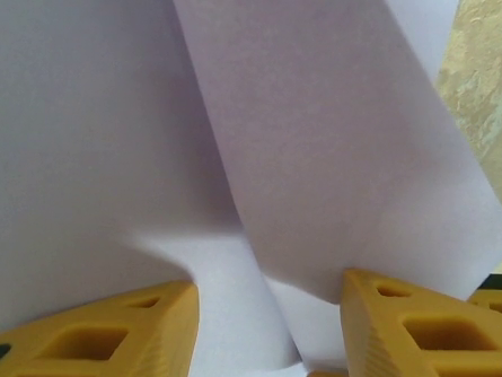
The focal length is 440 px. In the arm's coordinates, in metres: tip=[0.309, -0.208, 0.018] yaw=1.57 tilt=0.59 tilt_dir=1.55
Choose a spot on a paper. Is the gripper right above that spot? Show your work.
Paper: at (350, 166)
Where the gripper would land: (244, 272)
Gap right in the picture ≈ 0.019 m
Gap up in the picture ≈ 0.026 m
Picture right, in the arm's axes = (cos(yaw), sin(yaw)) = (cos(1.57), sin(1.57)) = (0.001, 1.000)
Picture up, in the arm's axes = (-sin(yaw), cos(yaw)) = (-1.000, 0.001)
Move = gap right * picture right + gap up * picture up = 0.019 * (0.001, 1.000) + 0.026 * (-1.000, 0.001) = (-0.026, 0.019) m
Goal = tip + move = (0.309, -0.208) + (-0.026, 0.019) = (0.283, -0.189) m
Length of the move = sqrt((-0.026)^2 + 0.019^2) = 0.032 m
Lined up (within 0.02 m)? 0.032 >= 0.02, so no
